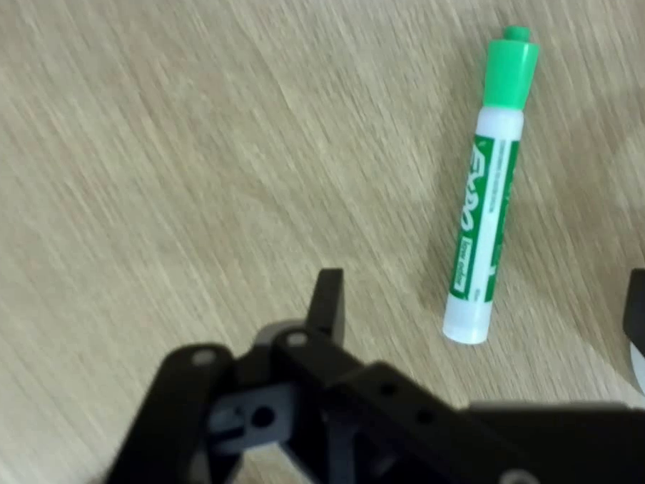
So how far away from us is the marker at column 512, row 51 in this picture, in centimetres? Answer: 17.9 cm
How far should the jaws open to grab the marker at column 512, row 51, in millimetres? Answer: 16 mm
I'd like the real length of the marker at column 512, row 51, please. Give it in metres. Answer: 0.119 m
